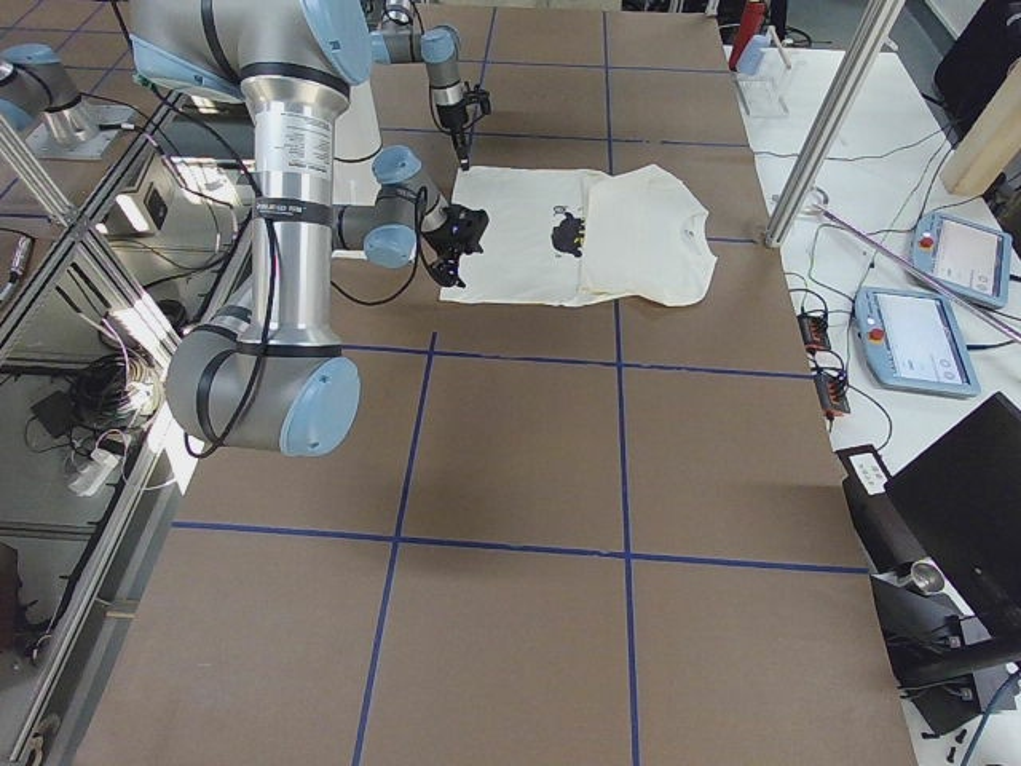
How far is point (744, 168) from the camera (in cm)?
163.1
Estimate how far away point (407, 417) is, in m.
1.163
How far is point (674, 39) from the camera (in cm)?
205.5
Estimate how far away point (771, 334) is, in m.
1.283
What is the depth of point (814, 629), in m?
0.937
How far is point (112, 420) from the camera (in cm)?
195.3
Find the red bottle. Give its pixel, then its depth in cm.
(750, 26), 197.4 cm
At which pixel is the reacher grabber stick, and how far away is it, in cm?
(816, 208), 166.4 cm
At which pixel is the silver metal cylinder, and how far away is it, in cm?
(926, 573), 105.8 cm
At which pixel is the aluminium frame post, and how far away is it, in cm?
(873, 27), 101.2 cm
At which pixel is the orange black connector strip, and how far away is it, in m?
(830, 380), 1.288 m
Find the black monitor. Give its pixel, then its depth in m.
(959, 493), 0.864 m
